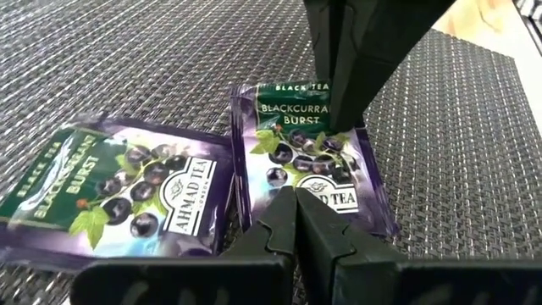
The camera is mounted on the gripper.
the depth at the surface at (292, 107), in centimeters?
13.2
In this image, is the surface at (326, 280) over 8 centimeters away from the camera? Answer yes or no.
No
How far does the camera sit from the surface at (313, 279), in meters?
0.076
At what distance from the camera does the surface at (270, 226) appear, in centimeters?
7.3
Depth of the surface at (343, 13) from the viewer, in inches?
4.4
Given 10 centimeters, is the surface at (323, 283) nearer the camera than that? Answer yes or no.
Yes
